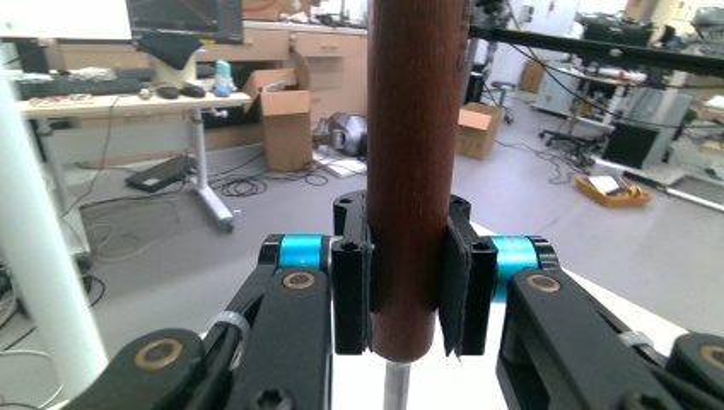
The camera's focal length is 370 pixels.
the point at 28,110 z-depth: 1.09m
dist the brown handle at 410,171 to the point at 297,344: 0.04m
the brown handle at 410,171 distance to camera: 0.08m
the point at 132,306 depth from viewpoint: 1.30m
